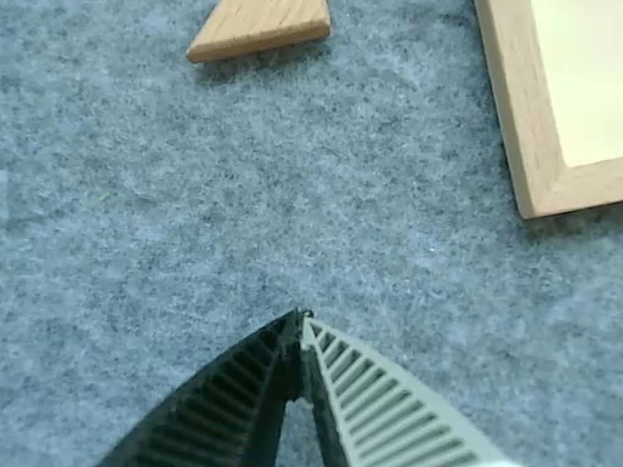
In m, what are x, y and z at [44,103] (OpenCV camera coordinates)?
(-0.065, -0.032, 0.138)

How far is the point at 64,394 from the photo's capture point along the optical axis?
13.3 centimetres

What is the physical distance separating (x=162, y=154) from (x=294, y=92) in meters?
0.04

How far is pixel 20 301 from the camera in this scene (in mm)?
135

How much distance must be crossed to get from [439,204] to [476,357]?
0.124 ft

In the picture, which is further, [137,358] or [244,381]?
[137,358]

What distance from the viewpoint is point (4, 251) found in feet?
0.45

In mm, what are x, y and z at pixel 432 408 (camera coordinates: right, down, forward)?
(21, 30, 93)

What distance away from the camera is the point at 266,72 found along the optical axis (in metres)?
0.14

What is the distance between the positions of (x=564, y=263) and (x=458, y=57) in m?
0.06

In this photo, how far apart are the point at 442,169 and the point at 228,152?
52 millimetres

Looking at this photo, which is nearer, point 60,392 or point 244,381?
point 244,381

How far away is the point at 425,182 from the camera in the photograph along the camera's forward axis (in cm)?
13.3

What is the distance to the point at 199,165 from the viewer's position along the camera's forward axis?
135mm

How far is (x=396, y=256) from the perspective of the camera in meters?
0.13

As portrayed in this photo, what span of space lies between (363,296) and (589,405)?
60mm

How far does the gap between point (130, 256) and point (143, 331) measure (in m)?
0.02

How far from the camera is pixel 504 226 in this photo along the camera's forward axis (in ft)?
0.43

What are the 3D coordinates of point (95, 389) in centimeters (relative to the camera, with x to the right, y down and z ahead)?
(-5.2, 3.8, 13.3)

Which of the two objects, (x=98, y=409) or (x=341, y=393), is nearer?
(x=341, y=393)

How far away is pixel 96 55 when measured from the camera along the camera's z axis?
0.14 m
